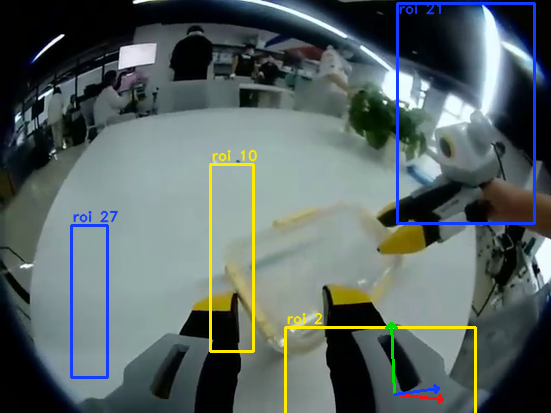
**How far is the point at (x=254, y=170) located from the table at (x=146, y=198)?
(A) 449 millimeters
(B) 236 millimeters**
(B) 236 millimeters

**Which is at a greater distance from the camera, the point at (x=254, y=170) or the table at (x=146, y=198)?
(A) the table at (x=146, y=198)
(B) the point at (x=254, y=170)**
(B) the point at (x=254, y=170)

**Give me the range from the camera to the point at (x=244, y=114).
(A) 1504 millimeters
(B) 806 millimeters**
(B) 806 millimeters

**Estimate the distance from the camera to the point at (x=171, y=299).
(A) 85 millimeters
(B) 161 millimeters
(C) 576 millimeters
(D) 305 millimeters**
(B) 161 millimeters

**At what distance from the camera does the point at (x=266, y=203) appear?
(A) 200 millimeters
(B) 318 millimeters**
(B) 318 millimeters

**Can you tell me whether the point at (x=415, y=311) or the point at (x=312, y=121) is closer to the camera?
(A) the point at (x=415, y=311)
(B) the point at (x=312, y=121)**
(A) the point at (x=415, y=311)

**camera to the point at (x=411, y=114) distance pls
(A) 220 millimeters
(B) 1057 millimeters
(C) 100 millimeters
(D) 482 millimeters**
(D) 482 millimeters

